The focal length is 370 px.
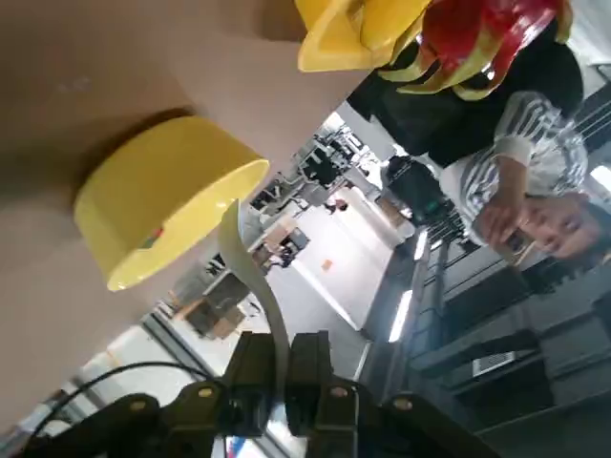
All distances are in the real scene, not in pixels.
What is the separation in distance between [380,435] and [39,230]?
0.193m

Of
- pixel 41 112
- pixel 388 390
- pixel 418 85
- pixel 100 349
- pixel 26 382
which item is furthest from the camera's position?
pixel 388 390

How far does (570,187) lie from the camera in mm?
1021

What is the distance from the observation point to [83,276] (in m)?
0.303

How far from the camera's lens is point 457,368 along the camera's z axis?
455.1 cm

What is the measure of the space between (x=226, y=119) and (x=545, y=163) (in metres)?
1.035

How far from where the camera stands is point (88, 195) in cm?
17.9

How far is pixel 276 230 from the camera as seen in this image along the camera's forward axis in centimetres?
269.2

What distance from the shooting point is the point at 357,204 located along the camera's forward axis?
7176mm

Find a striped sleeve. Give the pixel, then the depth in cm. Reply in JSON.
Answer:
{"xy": [528, 118], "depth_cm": 91.7}

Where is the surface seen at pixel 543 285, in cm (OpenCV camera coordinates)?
(305.1, 68.6, 475.1)

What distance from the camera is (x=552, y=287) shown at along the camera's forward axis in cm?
441.6

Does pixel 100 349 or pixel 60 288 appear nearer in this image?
pixel 60 288

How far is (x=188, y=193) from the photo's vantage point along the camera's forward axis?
167 mm

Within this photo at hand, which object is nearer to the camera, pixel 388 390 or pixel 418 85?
pixel 418 85

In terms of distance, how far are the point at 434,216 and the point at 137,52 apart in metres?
2.079

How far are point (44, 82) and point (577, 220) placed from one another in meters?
1.197

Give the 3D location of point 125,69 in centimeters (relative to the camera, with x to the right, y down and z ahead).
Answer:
(-7.1, -6.4, 14.2)
